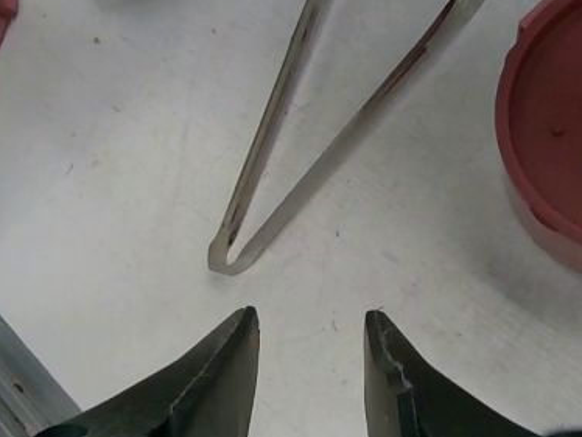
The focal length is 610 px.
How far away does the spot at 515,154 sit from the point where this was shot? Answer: Its depth is about 28.6 centimetres.
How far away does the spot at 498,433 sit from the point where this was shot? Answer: Its depth is about 7.5 centimetres.
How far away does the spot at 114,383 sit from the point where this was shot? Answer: Its depth is about 41.4 centimetres.
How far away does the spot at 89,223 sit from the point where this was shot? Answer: Its depth is about 45.9 centimetres.
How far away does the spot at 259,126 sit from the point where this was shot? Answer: Its depth is about 41.6 centimetres.
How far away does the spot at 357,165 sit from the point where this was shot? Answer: Its depth is about 38.9 centimetres.
